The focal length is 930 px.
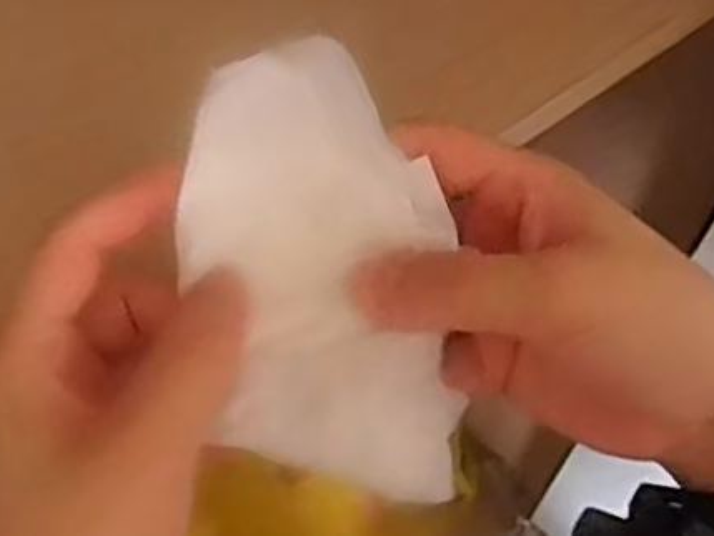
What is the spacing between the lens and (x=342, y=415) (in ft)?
0.748

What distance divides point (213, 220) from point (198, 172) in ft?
0.041

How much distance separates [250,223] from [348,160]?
29 millimetres

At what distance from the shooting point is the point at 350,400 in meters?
0.229

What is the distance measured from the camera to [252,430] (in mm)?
227

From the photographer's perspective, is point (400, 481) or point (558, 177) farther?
point (558, 177)

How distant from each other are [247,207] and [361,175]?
0.030 metres

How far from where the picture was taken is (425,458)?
0.229m

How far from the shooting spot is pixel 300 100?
0.228 m

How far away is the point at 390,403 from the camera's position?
231 mm

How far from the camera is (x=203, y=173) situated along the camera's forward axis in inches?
8.95

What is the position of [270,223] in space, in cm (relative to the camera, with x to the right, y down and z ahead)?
(-2.2, -1.1, 23.5)

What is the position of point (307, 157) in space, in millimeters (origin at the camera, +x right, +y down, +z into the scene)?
(-12, -28, 232)

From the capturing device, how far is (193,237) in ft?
0.764

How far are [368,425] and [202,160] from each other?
0.251 ft

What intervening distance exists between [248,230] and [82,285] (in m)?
0.043

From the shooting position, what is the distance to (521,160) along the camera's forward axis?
0.251 metres

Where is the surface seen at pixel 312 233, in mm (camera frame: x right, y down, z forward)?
(-12, -9, 239)

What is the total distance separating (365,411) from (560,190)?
0.256 ft

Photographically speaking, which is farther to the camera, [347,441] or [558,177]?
[558,177]
